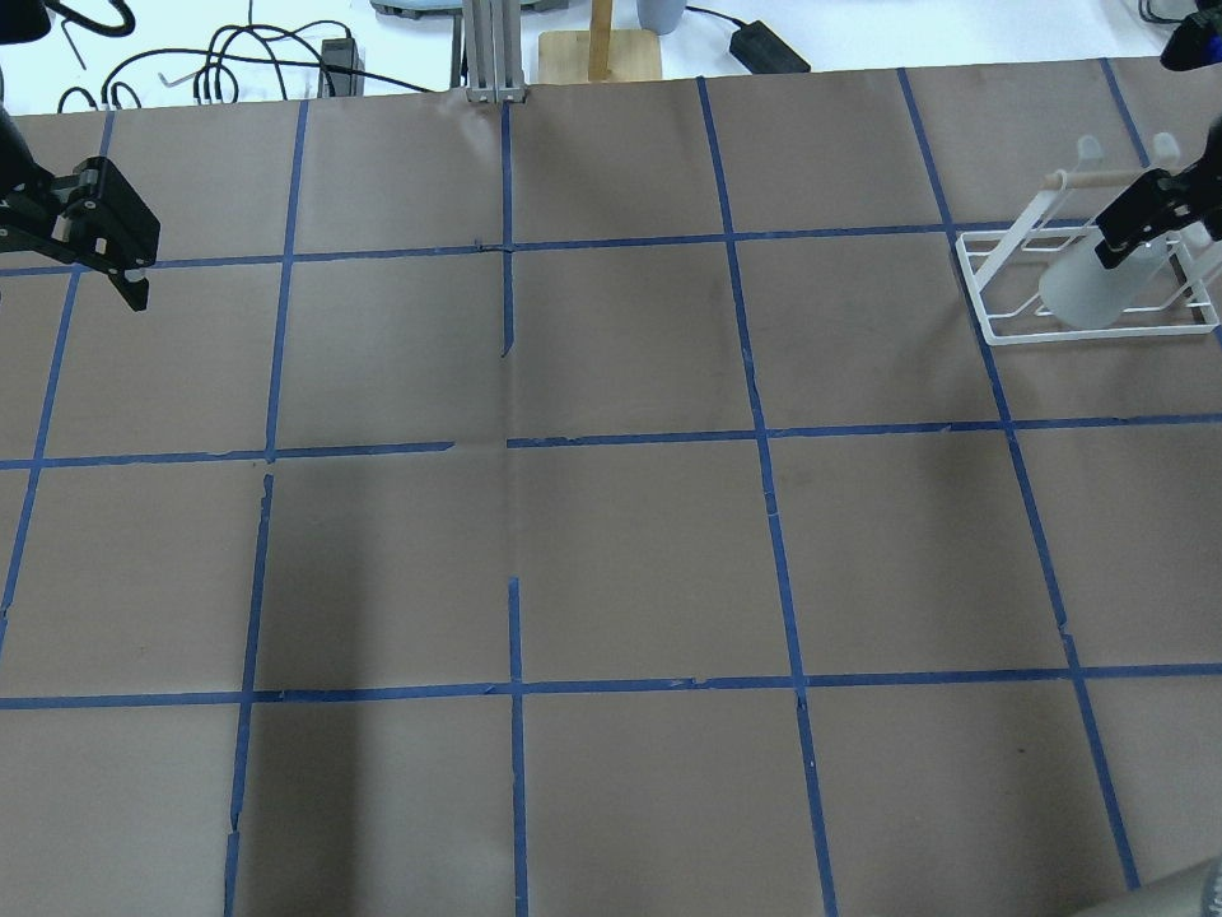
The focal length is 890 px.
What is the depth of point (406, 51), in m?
1.222
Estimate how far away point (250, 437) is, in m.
0.903
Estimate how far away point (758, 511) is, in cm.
83.9
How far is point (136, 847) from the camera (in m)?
0.747
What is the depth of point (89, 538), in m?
0.868
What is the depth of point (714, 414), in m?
0.884
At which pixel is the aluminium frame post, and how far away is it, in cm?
(493, 28), 97.2 cm
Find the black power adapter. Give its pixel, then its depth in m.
(756, 46), 1.164 m
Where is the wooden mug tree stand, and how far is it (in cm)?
(600, 52), 114.1 cm
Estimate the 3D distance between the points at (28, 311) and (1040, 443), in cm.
106.0
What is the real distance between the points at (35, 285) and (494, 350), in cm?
52.5
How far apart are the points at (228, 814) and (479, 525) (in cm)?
33.3
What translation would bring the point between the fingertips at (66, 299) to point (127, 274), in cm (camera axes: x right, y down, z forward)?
5.0, -0.9, -3.2
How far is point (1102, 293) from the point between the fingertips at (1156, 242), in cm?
7.7
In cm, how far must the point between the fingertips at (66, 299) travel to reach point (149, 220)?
9.3
